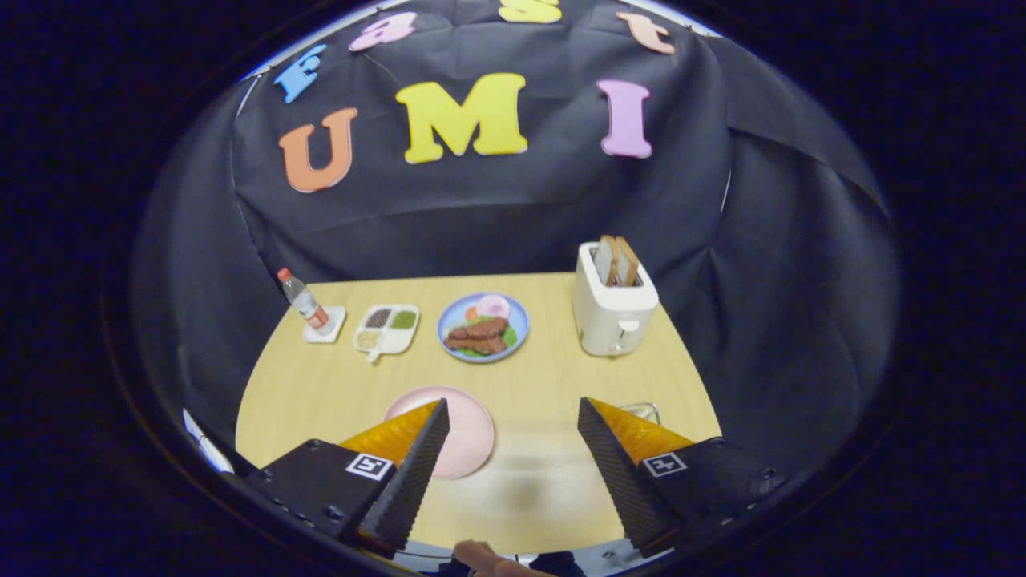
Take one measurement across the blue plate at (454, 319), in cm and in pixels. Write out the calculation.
Actual size ≈ 20.7 cm
Edge pixels: (437, 328), (528, 328)
Size in pixels = 528 - 437 = 91 px
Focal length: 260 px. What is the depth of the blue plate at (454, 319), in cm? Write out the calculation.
Depth = focal length × actual size / size in pixels = 260 × 20.7 / 91 = 59.1 cm
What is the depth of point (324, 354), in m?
0.497
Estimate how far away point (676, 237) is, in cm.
81.2
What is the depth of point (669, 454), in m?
0.063
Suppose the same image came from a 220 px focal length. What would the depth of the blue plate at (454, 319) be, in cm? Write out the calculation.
Depth = focal length × actual size / size in pixels = 220 × 20.7 / 91 = 50.0 cm
